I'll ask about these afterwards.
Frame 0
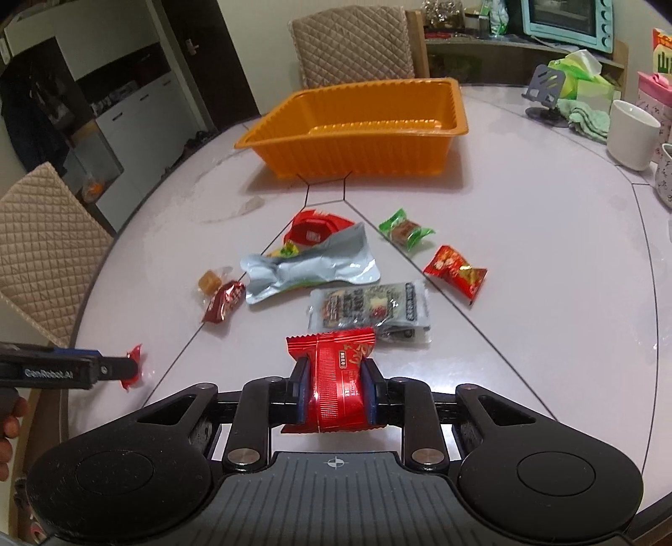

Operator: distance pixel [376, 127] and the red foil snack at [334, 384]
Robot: Roughly 0.437 meters.
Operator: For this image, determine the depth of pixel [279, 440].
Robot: Roughly 0.194 meters.
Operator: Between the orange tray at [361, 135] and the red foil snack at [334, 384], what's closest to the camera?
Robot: The red foil snack.
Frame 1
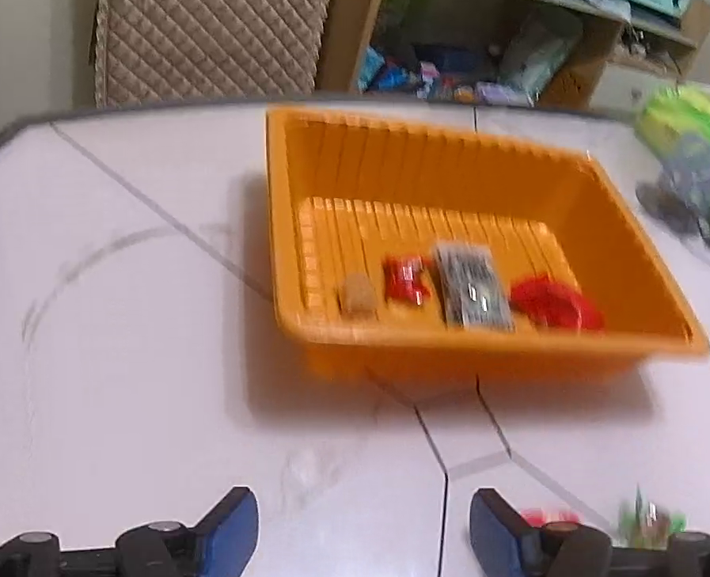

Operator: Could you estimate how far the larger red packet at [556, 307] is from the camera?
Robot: Roughly 0.387 meters.
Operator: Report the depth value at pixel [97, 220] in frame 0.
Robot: Roughly 1.696 meters.
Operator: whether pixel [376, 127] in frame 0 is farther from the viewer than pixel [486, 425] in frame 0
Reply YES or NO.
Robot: YES.
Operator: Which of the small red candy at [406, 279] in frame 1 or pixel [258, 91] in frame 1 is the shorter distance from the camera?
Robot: The small red candy at [406, 279] in frame 1.
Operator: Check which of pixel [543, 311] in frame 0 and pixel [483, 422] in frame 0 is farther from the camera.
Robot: Pixel [543, 311] in frame 0.
